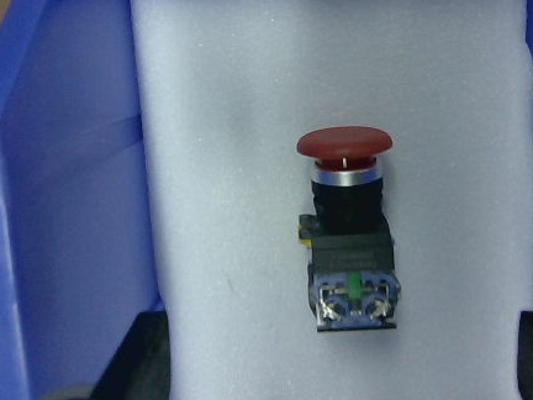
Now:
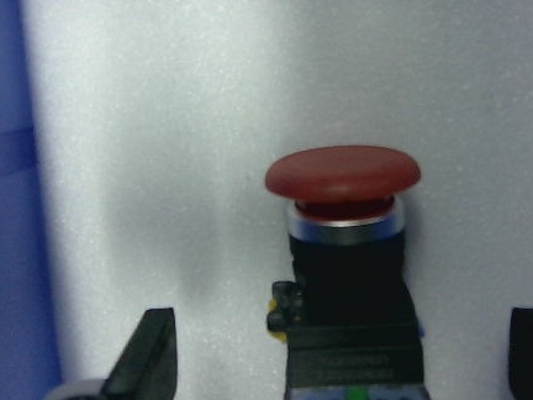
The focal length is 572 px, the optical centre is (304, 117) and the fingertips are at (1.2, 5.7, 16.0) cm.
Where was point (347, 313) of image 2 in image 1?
[348, 228]
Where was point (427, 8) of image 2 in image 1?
[397, 38]
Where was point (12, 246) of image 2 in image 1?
[131, 193]
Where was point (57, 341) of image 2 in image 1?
[155, 260]
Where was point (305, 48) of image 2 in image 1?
[319, 64]
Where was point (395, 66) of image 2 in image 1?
[376, 75]
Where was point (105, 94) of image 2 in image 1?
[189, 93]
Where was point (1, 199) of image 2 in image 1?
[122, 163]
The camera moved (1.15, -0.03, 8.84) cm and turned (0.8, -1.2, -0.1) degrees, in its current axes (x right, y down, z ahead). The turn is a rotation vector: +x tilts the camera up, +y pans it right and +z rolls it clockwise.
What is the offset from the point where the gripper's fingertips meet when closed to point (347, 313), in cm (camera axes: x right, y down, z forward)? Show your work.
Match in image 1: (348, 228)
Lens distortion: small
Without the rotation = (348, 228) rotated by (-0.8, 1.2, 0.1) degrees = (360, 237)
Parallax in y = 237 - 313 = -76 px
Pixels from centre = 237 - 117 = 120 px
Depth = (focal length · move down - pixels from centre · move ahead) / parallax = (572 · (-0.03) - 120 · 8.84) / (-76) = (-17.16 - 1060.8) / (-76) = -1077.96 / (-76) = 14.2 cm
Right of the camera = (x - centre x) · depth / focal length = (347 - 304) · 14.2 / 572 = 1.1 cm
Down from the camera = (y - centre y) · depth / focal length = (313 - 117) · 14.2 / 572 = 4.9 cm
Offset = (right, down, depth) - fingertips = (1.1, 4.9, 14.2) - (1.2, 5.7, 16.0) = (-0.1, -0.8, -1.8) cm
Between the fingers? maybe
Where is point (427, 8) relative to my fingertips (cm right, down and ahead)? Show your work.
Match in image 1: (397, 38)
Lens distortion: small
Without the rotation = (397, 38) rotated by (-0.8, 1.2, 0.1) degrees = (409, 46)
Parallax in y = 46 - 8 = 38 px
Pixels from centre = 46 - 117 = -71 px
Depth = (focal length · move down - pixels from centre · move ahead) / parallax = (572 · (-0.03) - (-71) · 8.84) / 38 = (-17.16 - (-627.64)) / 38 = 610.48 / 38 = 16.1 cm
Right of the camera = (x - centre x) · depth / focal length = (427 - 304) · 16.1 / 572 = 3.5 cm
Down from the camera = (y - centre y) · depth / focal length = (8 - 117) · 16.1 / 572 = -3.1 cm
Offset = (right, down, depth) - fingertips = (3.5, -3.1, 16.1) - (1.2, 5.7, 16.0) = (2.3, -8.8, 0.1) cm
Between the fingers? no
